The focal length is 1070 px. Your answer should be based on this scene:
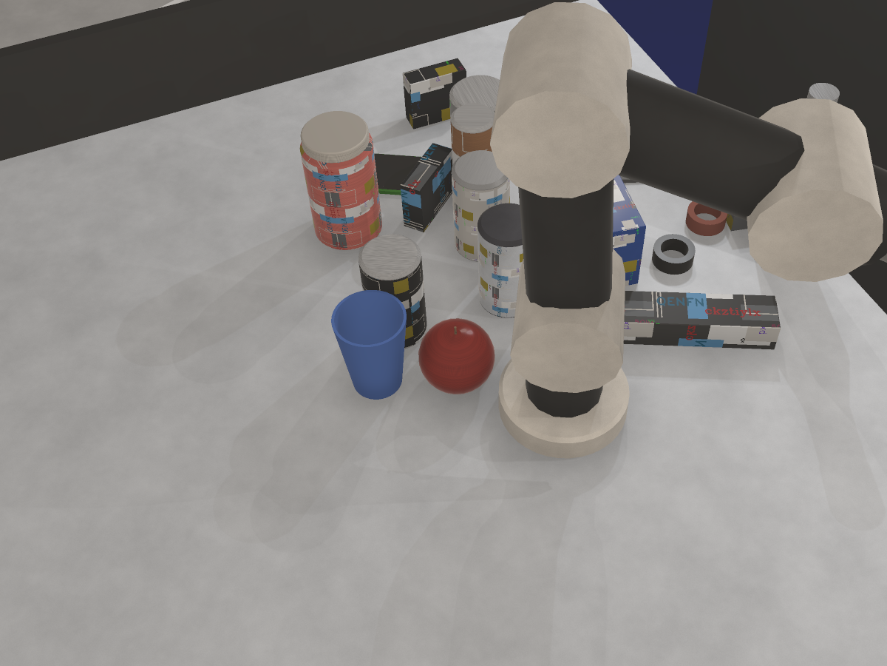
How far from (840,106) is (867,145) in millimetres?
39

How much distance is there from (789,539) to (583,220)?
0.389 meters

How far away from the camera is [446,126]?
143.4cm

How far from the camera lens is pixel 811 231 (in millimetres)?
842

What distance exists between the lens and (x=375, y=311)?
3.691 feet

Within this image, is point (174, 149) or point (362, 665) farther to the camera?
point (174, 149)

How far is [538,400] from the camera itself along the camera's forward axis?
1074 mm

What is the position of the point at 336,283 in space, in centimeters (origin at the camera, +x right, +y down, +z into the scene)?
(-12.6, -5.8, 125.7)

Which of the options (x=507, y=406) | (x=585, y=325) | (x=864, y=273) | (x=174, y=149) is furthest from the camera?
(x=864, y=273)

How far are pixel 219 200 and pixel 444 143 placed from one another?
0.995 ft

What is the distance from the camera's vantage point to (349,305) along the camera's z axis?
1109mm

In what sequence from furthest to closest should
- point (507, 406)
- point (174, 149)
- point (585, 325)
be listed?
point (174, 149), point (507, 406), point (585, 325)

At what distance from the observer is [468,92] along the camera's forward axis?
1.302m

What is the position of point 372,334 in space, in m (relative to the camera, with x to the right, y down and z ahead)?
(-0.076, 0.002, 1.149)

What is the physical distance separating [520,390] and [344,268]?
0.294 meters

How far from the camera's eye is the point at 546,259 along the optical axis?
0.912 meters

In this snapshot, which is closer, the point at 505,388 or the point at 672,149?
the point at 672,149

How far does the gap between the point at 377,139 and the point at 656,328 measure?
48.7cm

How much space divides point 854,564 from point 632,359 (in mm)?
309

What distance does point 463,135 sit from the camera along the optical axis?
1.229 metres

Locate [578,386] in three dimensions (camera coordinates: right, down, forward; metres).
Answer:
(0.127, 0.051, 1.009)

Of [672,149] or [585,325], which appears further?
[585,325]

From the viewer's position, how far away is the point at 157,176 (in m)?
1.393
